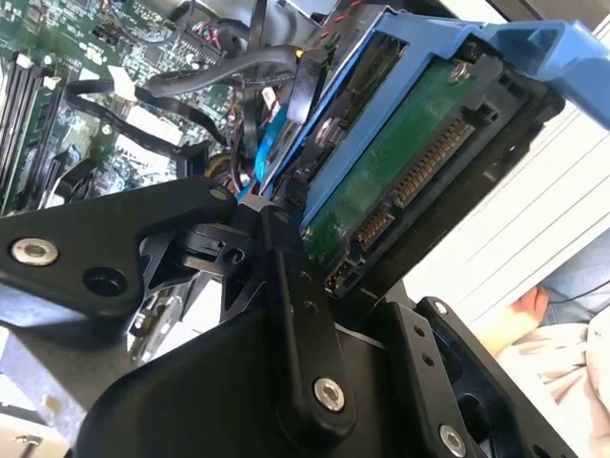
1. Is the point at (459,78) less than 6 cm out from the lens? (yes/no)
No
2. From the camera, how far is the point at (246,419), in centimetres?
Approx. 6.1 cm
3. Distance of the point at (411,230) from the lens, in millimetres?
Approx. 95 mm
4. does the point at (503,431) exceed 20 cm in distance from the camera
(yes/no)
No
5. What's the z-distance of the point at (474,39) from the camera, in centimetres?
Approx. 8.9 cm
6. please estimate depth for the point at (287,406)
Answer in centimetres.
Approx. 6.2 cm
